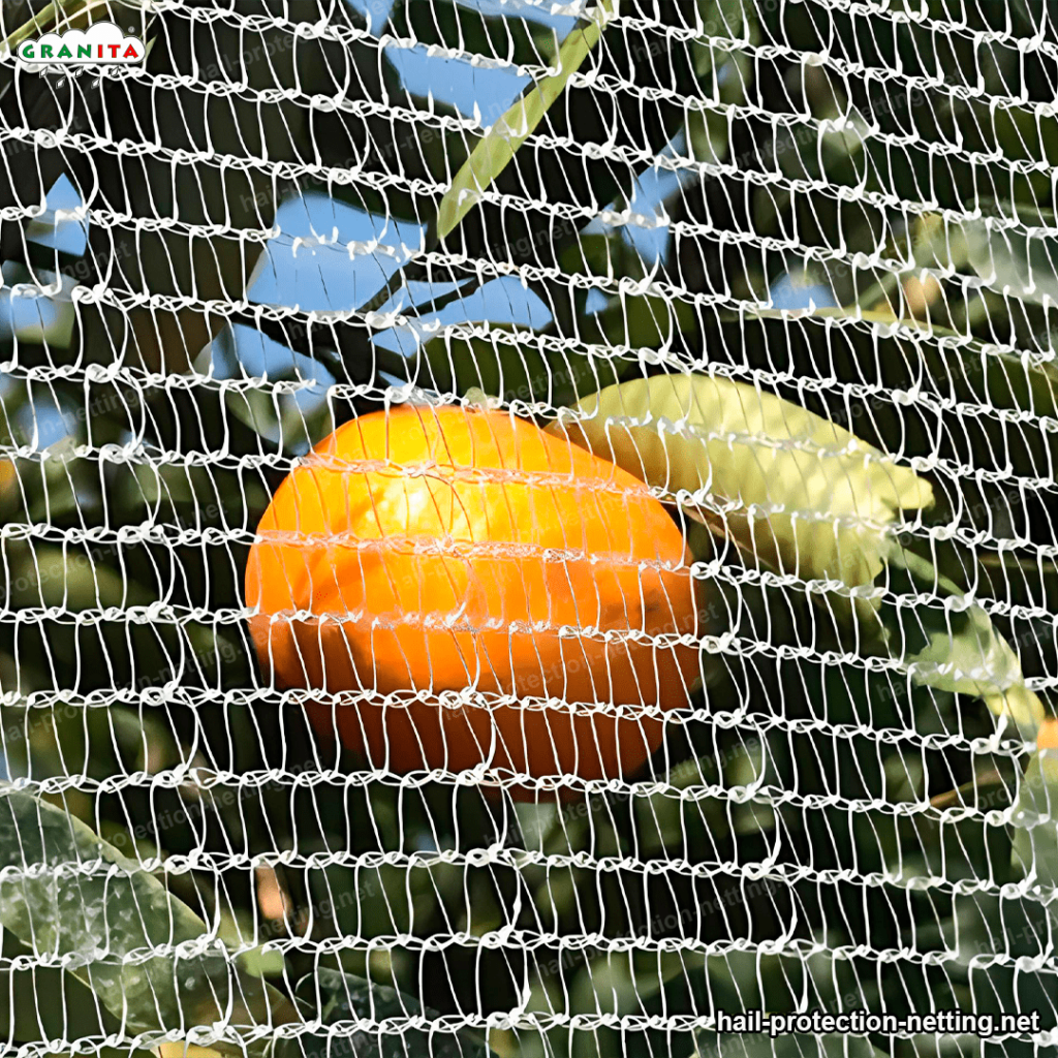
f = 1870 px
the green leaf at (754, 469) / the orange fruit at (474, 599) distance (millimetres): 56
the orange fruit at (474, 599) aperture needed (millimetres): 71
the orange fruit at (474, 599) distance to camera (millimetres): 286
